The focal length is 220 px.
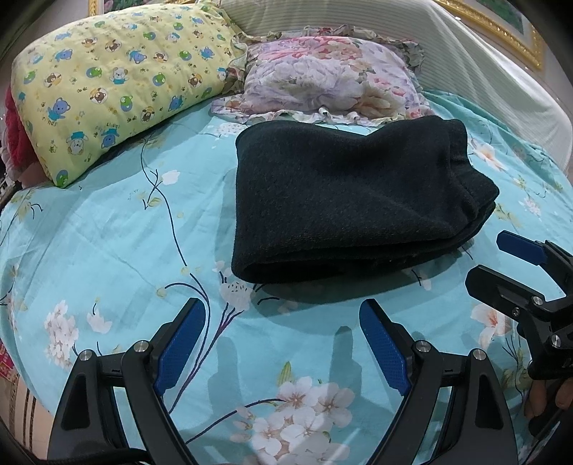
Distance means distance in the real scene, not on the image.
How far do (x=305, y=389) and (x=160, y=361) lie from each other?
8.2 cm

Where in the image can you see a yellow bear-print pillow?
(118, 82)

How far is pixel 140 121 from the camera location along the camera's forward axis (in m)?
0.262

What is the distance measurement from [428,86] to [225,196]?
571 millimetres

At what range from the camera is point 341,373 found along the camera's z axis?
0.359 feet

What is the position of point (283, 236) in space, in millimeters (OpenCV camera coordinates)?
(1, -2, 109)

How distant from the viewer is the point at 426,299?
0.138 m

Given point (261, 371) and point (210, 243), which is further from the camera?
point (210, 243)

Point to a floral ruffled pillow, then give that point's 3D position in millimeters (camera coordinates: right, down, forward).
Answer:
(330, 82), at (88, -287, 322)

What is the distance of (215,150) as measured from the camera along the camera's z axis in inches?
10.86

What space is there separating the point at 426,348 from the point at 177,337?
10.1 centimetres

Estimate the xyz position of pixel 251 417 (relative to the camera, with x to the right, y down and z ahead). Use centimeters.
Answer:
(-1.7, 10.0, 9.3)

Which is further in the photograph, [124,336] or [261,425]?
[124,336]

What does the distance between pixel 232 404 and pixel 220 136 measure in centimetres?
33.2

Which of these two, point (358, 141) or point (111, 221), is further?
point (111, 221)

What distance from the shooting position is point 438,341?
11.4 centimetres

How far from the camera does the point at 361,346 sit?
0.120 metres

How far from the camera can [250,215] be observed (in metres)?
0.120

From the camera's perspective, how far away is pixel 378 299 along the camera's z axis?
141mm
